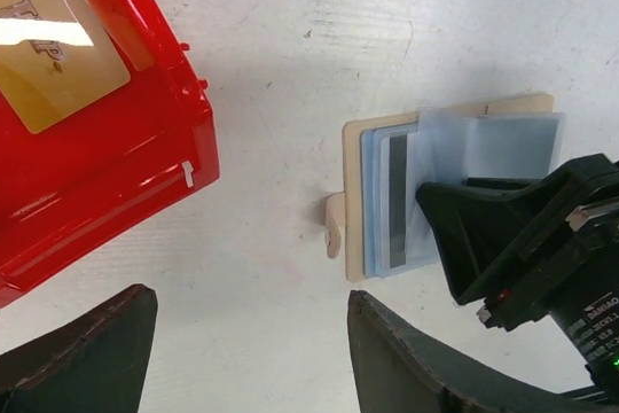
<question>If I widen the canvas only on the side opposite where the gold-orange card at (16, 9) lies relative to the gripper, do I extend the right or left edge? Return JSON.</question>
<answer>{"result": "right"}</answer>
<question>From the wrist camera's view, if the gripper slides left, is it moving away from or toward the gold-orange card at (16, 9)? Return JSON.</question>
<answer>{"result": "toward"}</answer>
